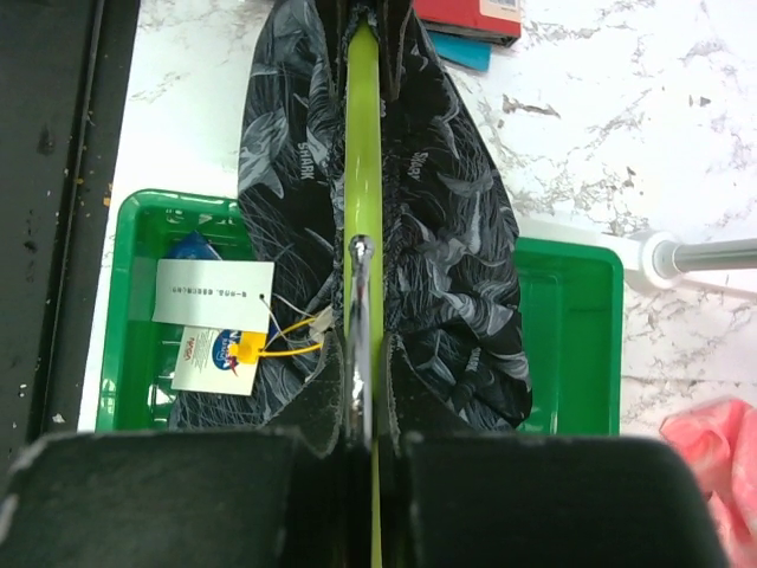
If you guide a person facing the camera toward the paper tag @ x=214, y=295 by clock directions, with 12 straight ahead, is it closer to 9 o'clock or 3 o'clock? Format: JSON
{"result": "3 o'clock"}
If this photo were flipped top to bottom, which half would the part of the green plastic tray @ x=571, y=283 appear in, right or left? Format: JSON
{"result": "right"}
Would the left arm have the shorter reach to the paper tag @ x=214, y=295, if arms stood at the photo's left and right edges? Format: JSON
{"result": "yes"}
